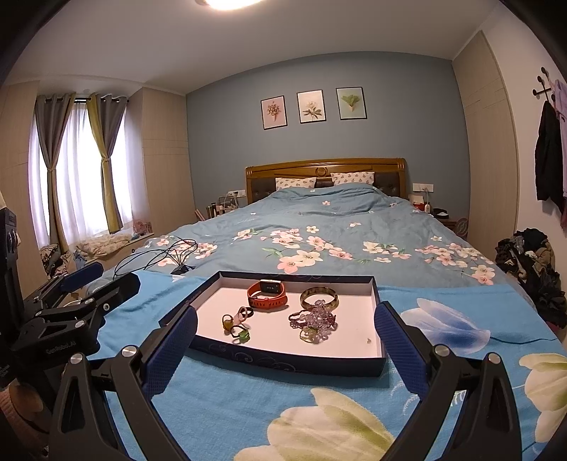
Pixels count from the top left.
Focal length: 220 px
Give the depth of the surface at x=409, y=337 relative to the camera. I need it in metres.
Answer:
0.073 metres
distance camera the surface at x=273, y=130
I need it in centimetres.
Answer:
229.6 centimetres
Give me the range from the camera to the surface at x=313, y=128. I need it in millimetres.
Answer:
2152 millimetres
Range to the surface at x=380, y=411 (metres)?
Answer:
0.147 metres
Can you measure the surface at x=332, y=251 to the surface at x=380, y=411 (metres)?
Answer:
0.628 metres
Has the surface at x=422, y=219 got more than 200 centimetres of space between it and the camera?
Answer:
No
